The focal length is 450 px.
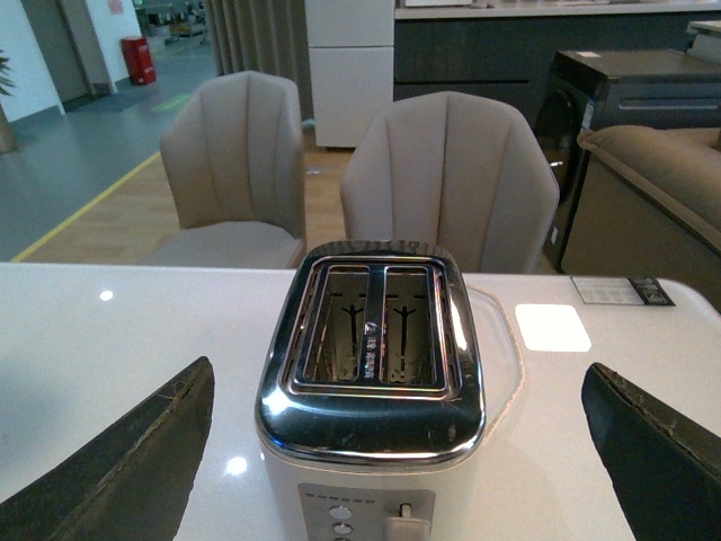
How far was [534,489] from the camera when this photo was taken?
1.420ft

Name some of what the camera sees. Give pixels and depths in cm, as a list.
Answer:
- toaster (372, 423): 27.2 cm

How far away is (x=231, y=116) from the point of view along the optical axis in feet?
4.51

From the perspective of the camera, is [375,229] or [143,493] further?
[375,229]

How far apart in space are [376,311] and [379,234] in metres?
0.77

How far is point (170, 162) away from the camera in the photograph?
139.9 cm

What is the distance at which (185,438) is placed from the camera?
0.279 ft

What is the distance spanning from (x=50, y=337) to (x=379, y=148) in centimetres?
74.7

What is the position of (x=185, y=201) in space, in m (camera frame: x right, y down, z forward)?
(-0.577, -0.247, 1.474)

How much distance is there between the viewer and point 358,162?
1.03m

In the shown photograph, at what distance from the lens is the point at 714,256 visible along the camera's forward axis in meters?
1.09

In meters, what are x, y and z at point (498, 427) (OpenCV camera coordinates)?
(0.152, 0.167, 0.492)

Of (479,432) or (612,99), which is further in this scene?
(612,99)

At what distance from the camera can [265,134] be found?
1.37 meters

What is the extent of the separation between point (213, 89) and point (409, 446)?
1.39 m

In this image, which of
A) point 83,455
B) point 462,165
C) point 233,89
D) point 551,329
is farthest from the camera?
point 233,89

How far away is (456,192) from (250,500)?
869 millimetres

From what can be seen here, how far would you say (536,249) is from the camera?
1.05 metres
